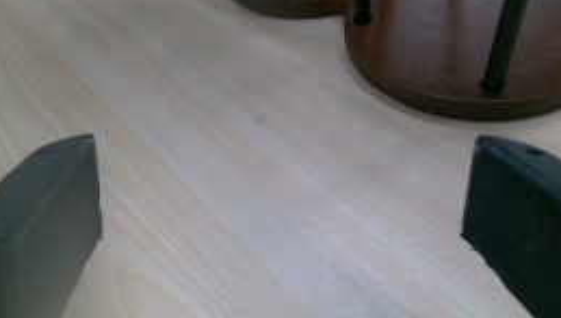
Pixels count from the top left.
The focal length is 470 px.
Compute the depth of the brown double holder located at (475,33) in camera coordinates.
195 millimetres
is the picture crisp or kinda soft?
kinda soft and slightly blurry
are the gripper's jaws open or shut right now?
open, with a wide gap
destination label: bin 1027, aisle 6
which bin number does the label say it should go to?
the label says it should go to bin 1027.
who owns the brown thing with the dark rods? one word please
unknown
